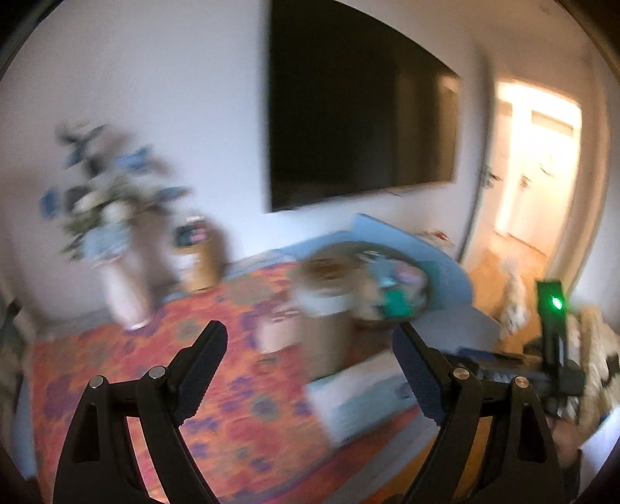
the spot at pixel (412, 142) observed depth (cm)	70
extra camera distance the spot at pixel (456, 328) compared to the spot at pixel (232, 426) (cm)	15
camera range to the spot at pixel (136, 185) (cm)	40
